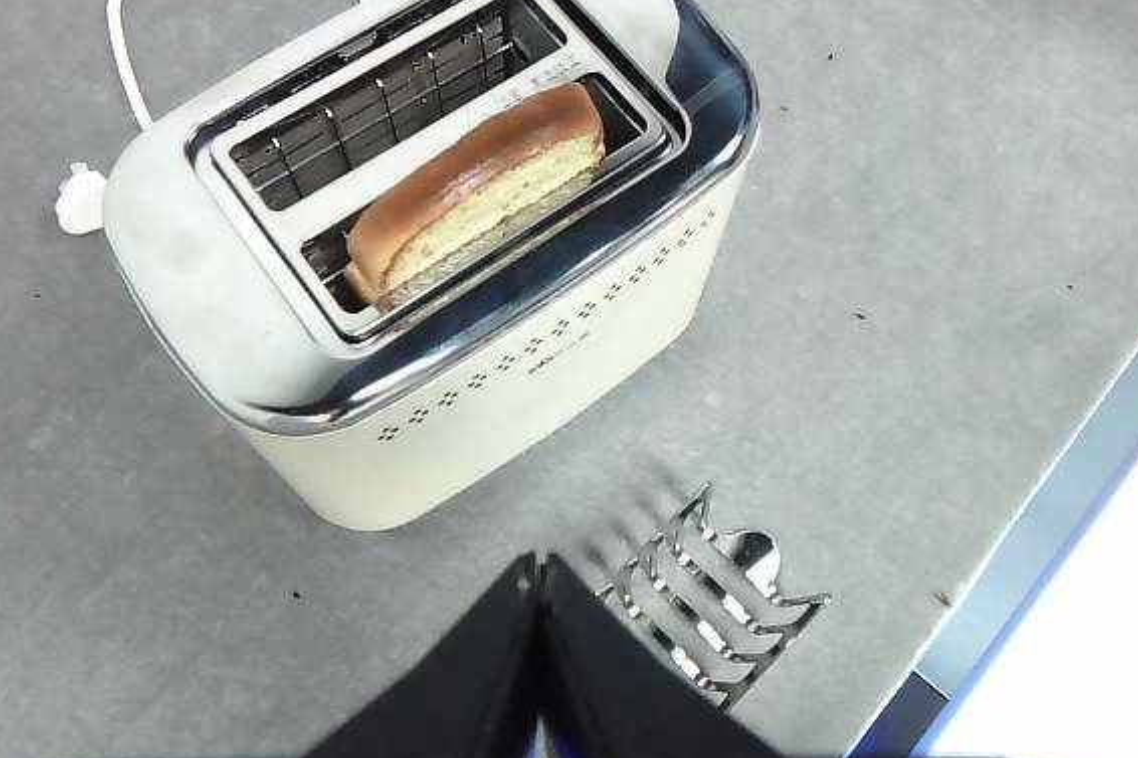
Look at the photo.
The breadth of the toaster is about 250 millimetres.
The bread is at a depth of 311 millimetres.
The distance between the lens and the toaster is 331 millimetres.
